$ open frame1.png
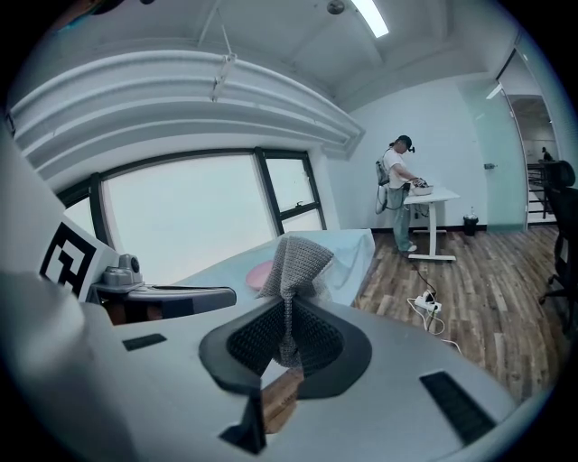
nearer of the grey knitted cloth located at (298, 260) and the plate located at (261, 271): grey knitted cloth
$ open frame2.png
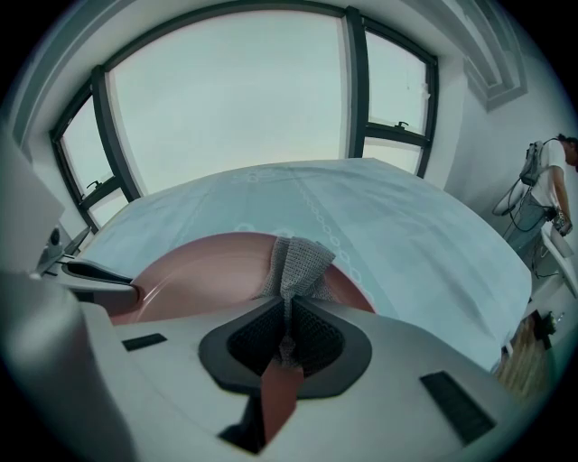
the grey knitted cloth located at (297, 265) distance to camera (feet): 0.4
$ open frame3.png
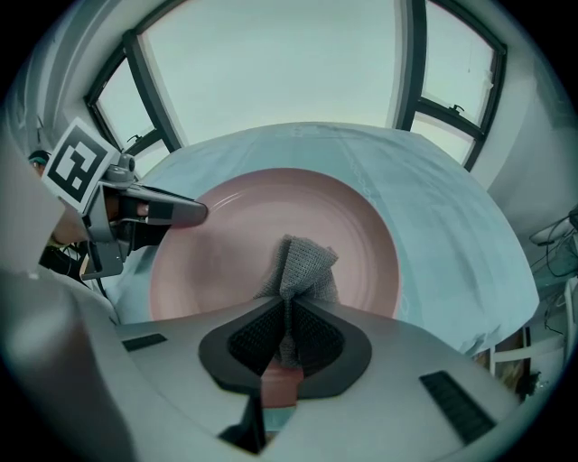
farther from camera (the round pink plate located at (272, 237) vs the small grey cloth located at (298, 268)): round pink plate
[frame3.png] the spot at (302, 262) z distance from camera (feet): 0.4
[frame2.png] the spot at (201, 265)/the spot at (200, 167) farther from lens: spot at (200, 167)
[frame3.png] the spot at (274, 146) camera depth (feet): 1.1
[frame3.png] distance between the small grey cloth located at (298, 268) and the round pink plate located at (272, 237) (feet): 0.2
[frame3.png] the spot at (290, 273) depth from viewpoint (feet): 0.4
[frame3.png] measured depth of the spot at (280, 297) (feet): 0.3
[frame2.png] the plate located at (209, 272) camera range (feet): 0.5
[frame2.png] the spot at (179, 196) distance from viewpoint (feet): 1.3
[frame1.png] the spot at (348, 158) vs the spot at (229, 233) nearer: spot at (229, 233)
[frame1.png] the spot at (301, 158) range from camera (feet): 6.7
